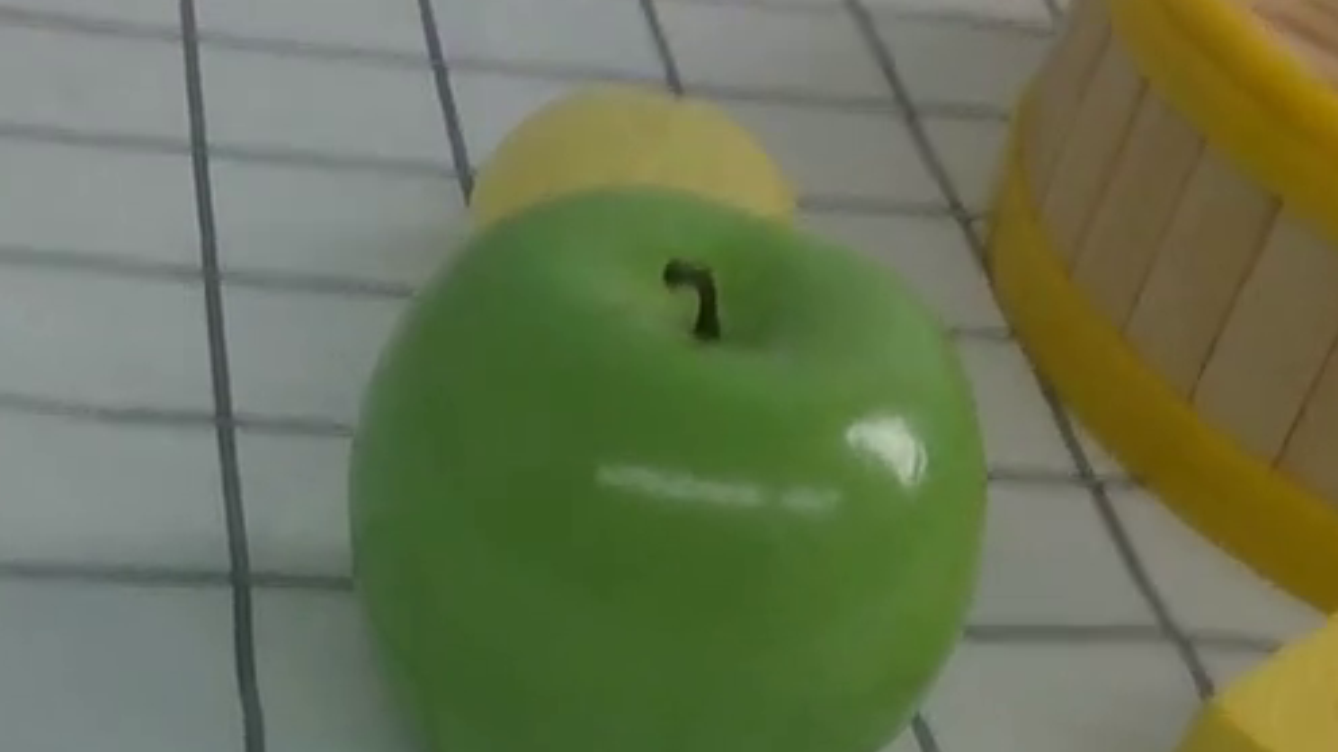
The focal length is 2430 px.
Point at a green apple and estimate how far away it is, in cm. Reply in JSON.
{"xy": [670, 470], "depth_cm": 27.8}
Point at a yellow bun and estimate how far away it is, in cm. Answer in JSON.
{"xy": [624, 133], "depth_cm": 38.7}
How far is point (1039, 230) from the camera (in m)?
0.424
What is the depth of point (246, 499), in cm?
35.9
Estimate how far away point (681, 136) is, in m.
0.388
